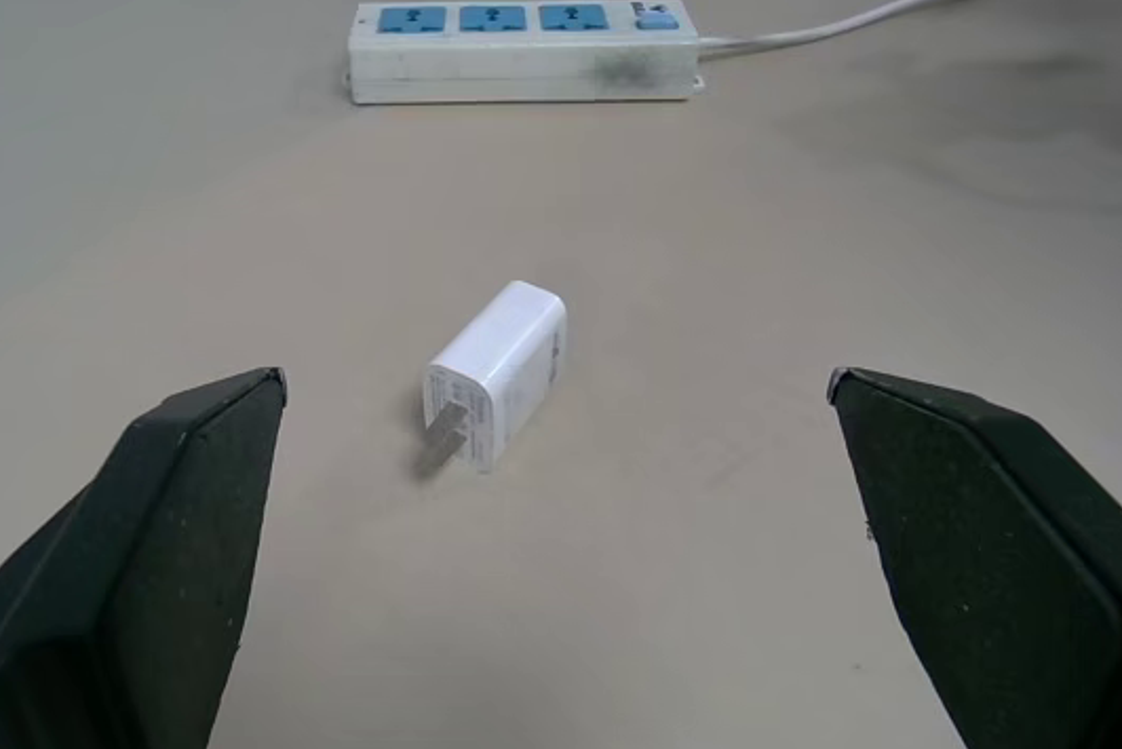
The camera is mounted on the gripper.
Which has the bigger maximum extent, the power strip or the white charger at <492, 374>? Format: JSON
Answer: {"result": "power strip"}
What's the as-the-crow-flies distance from the power strip at <465, 51> to the white charger at <492, 374>, in centimetres? Format: JSON
Answer: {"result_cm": 22.5}
Which object has the greater depth, the white charger at <492, 374> or the power strip? Format: JSON
Answer: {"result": "power strip"}
